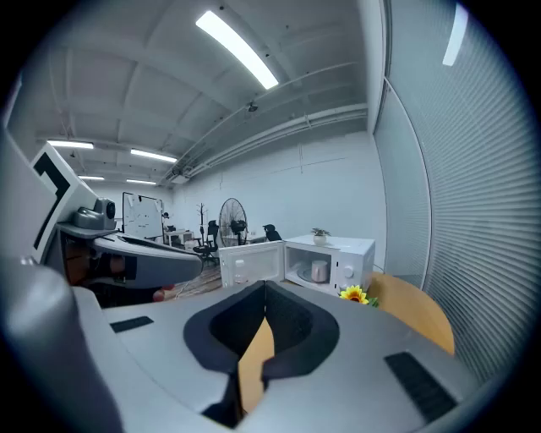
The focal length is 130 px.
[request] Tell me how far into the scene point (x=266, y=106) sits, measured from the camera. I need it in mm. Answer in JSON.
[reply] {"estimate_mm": 2047}
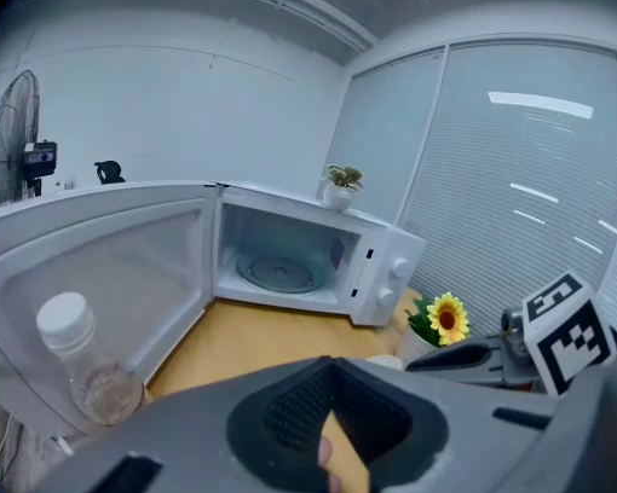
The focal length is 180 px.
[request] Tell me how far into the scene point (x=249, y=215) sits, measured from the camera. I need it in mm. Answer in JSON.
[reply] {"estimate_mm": 576}
